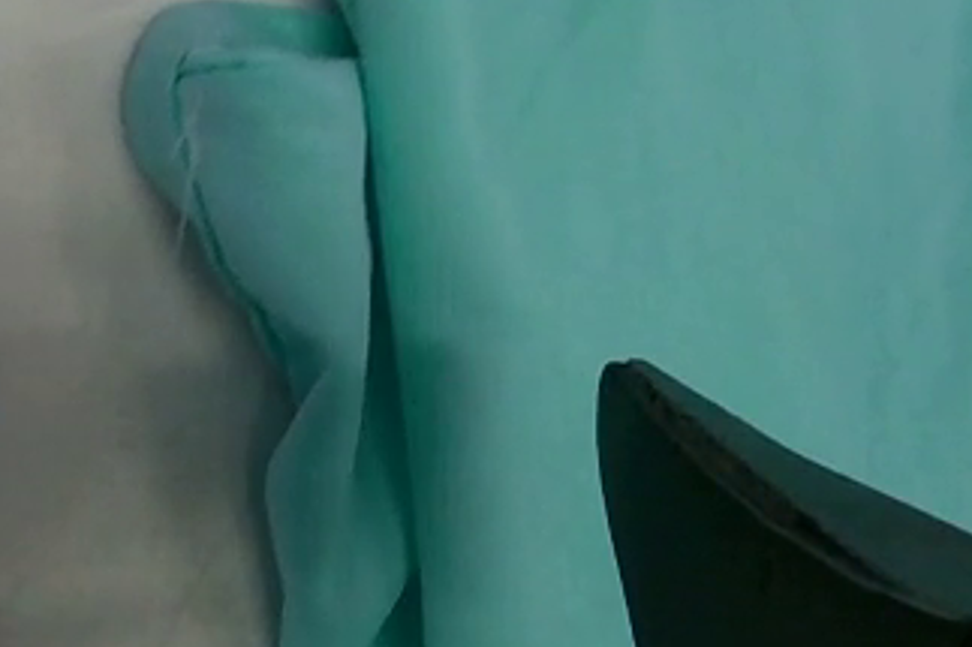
If I wanted my jaws lined up with the teal cloth seen at (663,82), how far would I slide sideways in m? Number only. Use signs: + is left. -> -0.065
would 0.1 m of forward travel leave the gripper short of the teal cloth seen at (663,82) -> nope
